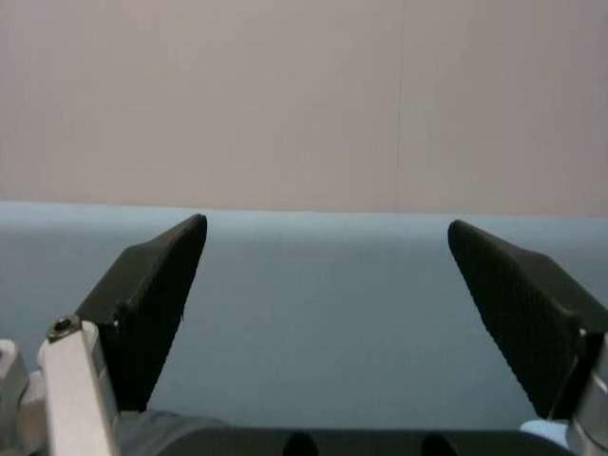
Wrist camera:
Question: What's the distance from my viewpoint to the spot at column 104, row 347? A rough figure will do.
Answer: Close to 7 centimeters.

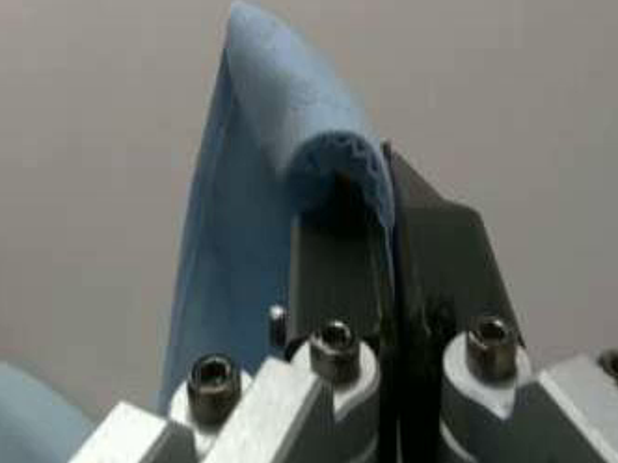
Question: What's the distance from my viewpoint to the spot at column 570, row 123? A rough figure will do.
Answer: Close to 63 centimeters.

